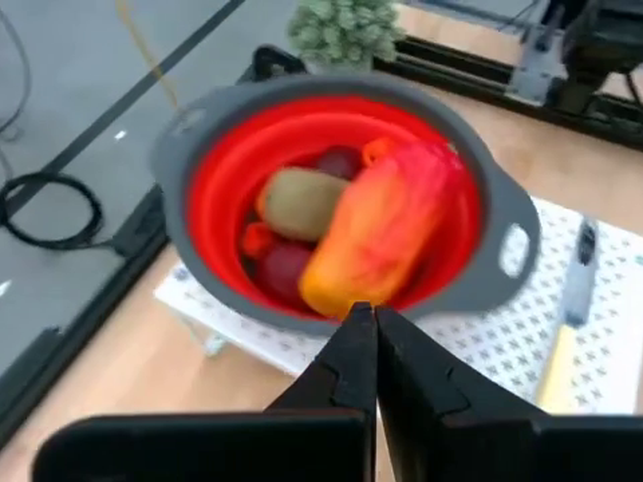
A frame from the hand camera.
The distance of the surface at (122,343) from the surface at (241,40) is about 1963 mm.
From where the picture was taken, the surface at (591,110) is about 576 mm away.
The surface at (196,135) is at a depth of 286 mm.
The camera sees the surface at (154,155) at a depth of 286 mm.
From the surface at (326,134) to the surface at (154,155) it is 123 mm.
